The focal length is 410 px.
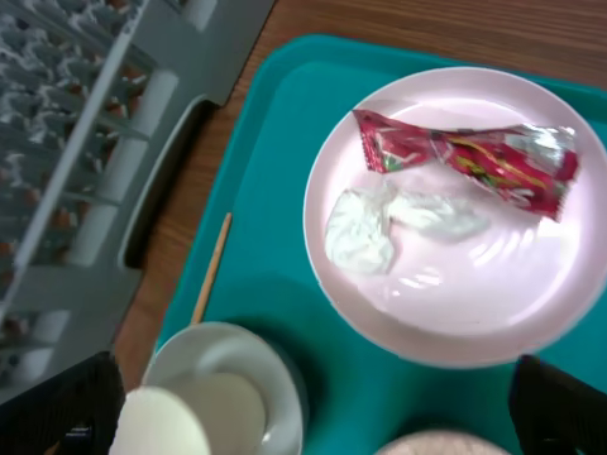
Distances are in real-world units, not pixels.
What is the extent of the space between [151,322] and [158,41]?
0.218 metres

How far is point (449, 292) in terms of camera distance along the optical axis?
25.8cm

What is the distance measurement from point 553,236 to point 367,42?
0.189m

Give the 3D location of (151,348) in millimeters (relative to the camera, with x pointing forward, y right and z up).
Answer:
(343, -126, -100)

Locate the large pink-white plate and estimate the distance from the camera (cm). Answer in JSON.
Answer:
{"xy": [507, 291], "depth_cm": 24.5}

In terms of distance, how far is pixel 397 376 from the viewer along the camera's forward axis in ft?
0.889

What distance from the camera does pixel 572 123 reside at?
9.04 inches

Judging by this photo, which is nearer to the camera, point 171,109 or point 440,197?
point 440,197

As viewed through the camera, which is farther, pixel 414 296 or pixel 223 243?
pixel 223 243

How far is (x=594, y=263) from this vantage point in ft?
0.728

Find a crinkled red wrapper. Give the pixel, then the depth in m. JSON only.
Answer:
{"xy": [468, 151], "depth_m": 0.235}

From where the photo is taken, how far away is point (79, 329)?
0.319 metres

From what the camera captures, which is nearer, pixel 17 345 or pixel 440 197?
pixel 440 197

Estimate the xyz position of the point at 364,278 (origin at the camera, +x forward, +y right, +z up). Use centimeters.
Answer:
(27.6, 4.2, -3.4)

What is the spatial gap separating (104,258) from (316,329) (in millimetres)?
167

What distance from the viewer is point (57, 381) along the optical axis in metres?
0.078

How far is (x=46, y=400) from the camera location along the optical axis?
7.1 cm

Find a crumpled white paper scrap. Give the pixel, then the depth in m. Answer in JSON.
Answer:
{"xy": [383, 226], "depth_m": 0.270}

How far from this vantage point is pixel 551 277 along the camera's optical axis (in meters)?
0.237

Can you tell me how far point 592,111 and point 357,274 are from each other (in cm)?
17.6
